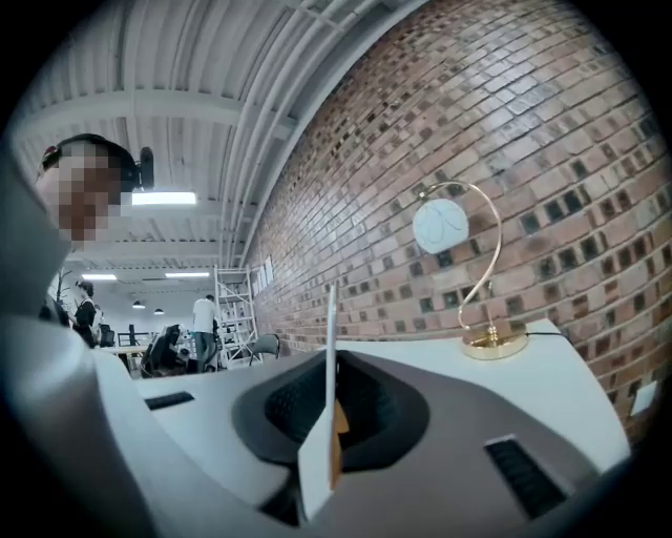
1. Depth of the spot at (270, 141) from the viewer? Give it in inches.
61.2 inches
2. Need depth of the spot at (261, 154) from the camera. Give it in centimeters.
135.0 centimeters
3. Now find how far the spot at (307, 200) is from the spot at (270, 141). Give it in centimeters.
132.9 centimeters
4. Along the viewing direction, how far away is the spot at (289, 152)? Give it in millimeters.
1313 millimeters
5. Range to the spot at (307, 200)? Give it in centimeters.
104.8 centimeters
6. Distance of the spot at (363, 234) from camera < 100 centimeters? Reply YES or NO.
YES
